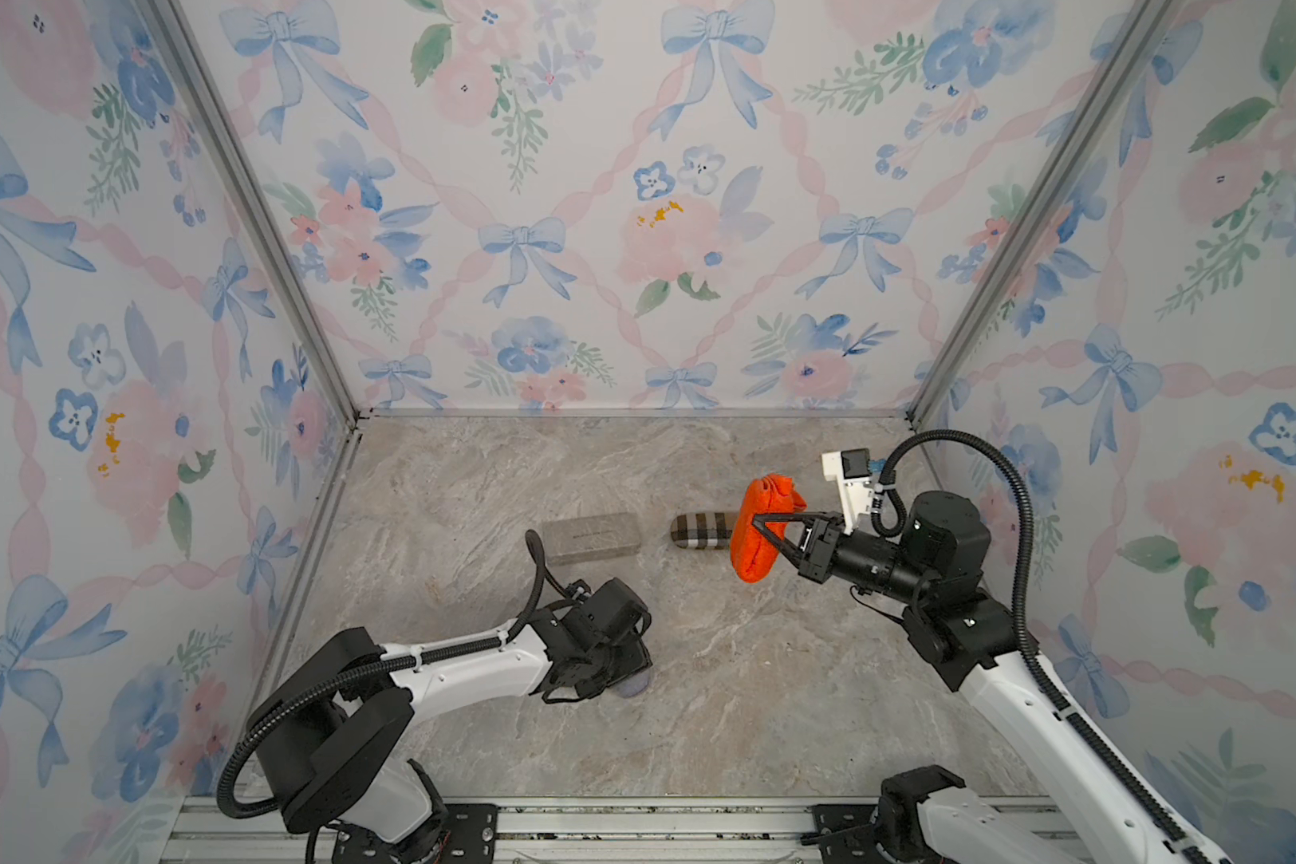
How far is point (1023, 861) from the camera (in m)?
0.529
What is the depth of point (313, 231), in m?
0.964
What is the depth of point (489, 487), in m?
1.119
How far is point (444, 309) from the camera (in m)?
1.082
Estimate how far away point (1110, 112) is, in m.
0.795
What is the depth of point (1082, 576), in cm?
84.3
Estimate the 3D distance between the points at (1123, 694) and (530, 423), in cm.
101.7
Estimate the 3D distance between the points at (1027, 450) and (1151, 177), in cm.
39.8
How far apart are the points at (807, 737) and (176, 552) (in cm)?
87.9
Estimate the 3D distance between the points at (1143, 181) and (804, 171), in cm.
41.8
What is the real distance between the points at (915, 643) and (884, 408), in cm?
82.5
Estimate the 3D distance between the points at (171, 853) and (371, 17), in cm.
108.3
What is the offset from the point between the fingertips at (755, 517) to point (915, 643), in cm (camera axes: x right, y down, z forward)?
11.7, 11.1, -13.9
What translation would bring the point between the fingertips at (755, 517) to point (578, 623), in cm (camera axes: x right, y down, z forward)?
-21.0, 12.0, -2.3
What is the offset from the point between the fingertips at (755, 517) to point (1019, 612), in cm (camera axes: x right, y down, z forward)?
17.5, 6.7, -19.7
